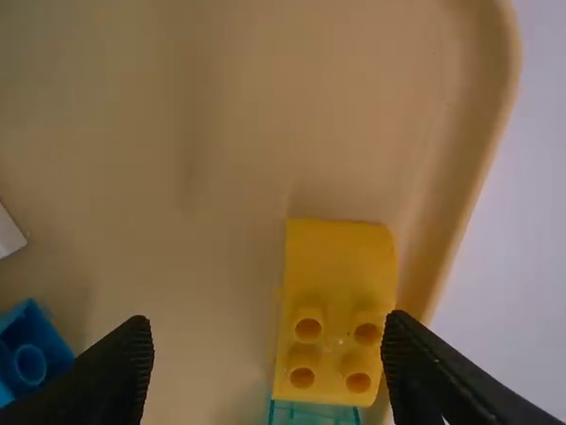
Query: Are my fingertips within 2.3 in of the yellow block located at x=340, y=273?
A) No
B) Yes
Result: B) Yes
